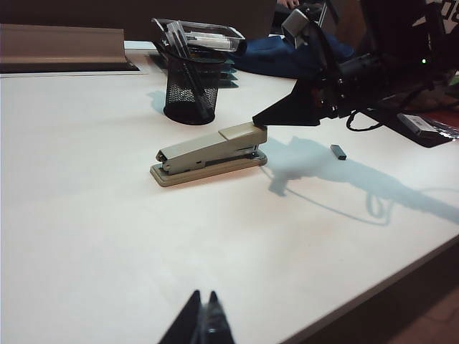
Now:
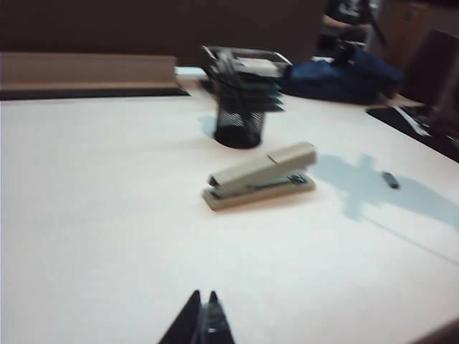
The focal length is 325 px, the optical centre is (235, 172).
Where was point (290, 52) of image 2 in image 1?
[244, 28]
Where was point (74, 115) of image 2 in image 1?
[10, 91]
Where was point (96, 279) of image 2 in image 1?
[34, 260]
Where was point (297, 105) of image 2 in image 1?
[251, 81]
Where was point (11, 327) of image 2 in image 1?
out of view
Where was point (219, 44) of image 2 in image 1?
[170, 18]
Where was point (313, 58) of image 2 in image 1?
[268, 35]
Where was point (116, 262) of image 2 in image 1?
[56, 242]
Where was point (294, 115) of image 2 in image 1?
[248, 91]
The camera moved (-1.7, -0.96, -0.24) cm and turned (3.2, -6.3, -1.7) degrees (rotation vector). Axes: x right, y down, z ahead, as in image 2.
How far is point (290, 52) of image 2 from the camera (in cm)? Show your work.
Same point in image 1: (244, 28)
Lens distortion: small
Without the rotation = (244, 28) rotated by (-3.2, 6.3, 1.7) degrees = (283, 49)
Shift in x = 283 - 290 = -7 px, too small to triangulate
Estimated depth ≈ 88.5 cm
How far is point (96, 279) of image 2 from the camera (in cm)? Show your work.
Same point in image 1: (34, 260)
Lens distortion: small
Without the rotation = (34, 260) rotated by (-3.2, 6.3, 1.7) degrees = (75, 269)
Shift in x = 75 - 96 = -21 px
Pixels from centre = 75 - 235 = -160 px
Depth = (focal length * move right - pixels from centre * move ahead) / shift = (325 * (-1.7) - (-160) * (-0.24)) / (-21) = (-552.5 - 38.4) / (-21) = -590.9 / (-21) = 28.1 cm
